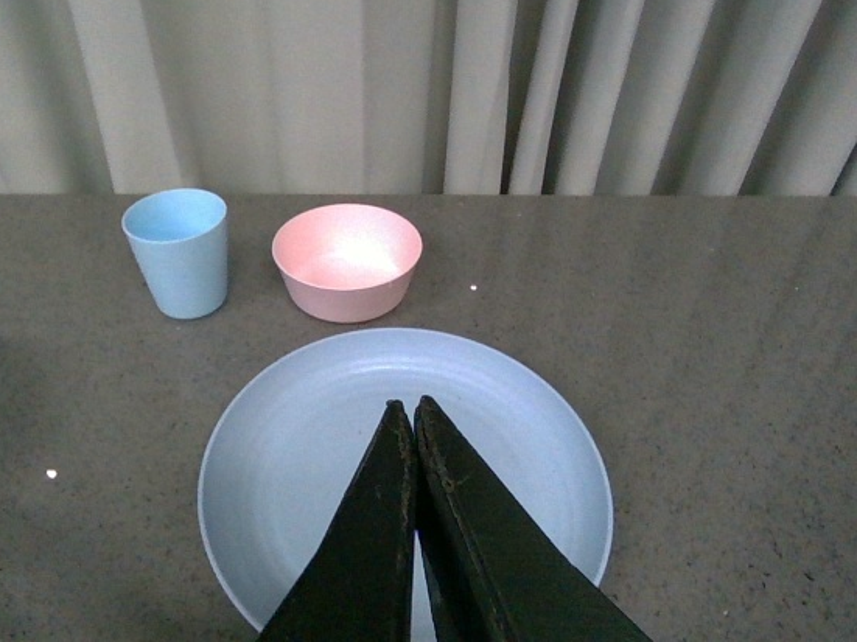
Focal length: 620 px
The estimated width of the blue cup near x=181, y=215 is 7 cm.
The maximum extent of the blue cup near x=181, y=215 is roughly 10 cm.
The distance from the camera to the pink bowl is 54 cm.
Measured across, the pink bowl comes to 11 cm.
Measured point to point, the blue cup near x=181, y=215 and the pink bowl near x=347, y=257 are 14 cm apart.
